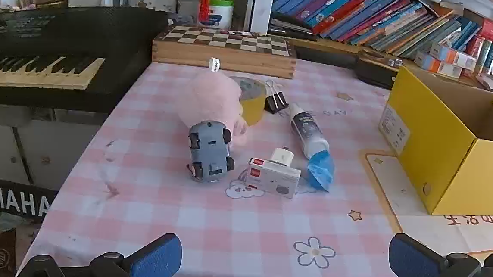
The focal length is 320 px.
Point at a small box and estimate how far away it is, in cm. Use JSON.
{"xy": [268, 175], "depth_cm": 34.1}
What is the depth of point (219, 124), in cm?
32.2
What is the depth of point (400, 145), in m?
0.462
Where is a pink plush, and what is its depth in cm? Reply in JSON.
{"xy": [210, 95], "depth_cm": 35.5}
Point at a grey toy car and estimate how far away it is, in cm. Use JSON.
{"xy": [210, 138], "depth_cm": 31.6}
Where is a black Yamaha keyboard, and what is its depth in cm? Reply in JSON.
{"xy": [76, 59], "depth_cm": 50.3}
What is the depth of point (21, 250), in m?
0.756
